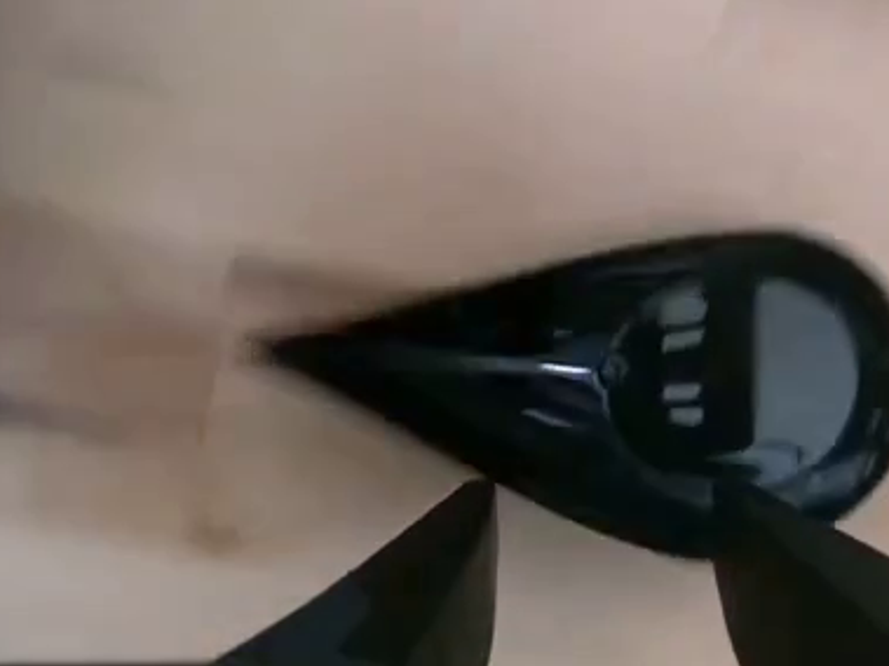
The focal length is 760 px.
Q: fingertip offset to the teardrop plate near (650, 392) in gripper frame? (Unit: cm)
right 0.6 centimeters, up 1.6 centimeters, forward 1.0 centimeters
